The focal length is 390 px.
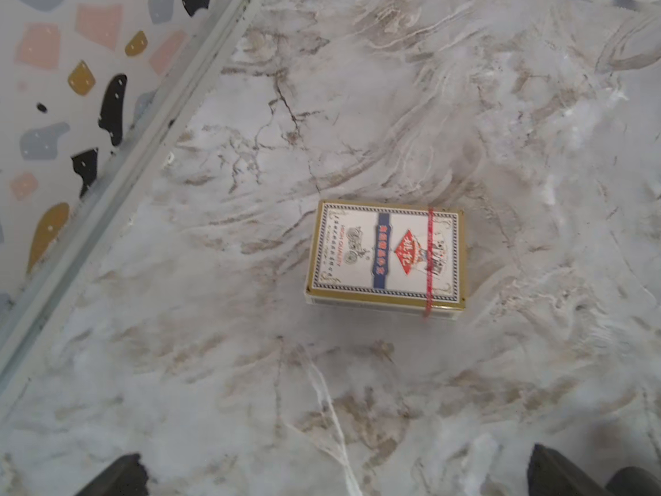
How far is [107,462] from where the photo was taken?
0.21 metres

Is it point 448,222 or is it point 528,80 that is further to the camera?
point 528,80

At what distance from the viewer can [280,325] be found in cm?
23.2

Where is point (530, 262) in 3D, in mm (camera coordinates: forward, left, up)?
(240, -126, -9)

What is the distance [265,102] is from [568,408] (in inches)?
10.88

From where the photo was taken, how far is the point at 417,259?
225 mm

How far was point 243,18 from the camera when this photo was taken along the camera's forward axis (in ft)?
1.14

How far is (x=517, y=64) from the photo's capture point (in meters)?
0.31

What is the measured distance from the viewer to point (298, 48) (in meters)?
0.33

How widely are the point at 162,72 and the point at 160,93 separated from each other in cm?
2.3

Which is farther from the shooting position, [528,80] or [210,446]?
[528,80]

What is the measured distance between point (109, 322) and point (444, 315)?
0.663 feet

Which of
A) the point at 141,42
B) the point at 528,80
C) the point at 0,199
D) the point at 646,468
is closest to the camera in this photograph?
the point at 646,468

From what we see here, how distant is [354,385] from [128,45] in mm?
312

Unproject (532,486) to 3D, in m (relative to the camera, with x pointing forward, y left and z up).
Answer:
(0.091, -0.048, -0.053)

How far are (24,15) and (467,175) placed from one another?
0.996 feet

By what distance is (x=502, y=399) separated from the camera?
21.0cm

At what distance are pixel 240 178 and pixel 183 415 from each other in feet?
0.48

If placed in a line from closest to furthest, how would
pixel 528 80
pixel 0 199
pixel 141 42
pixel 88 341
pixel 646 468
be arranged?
pixel 646 468 < pixel 88 341 < pixel 0 199 < pixel 528 80 < pixel 141 42

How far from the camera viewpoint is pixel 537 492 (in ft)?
0.29

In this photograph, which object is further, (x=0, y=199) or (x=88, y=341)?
(x=0, y=199)

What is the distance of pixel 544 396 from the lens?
0.21m

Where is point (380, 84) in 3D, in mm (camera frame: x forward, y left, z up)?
(305, -40, 120)
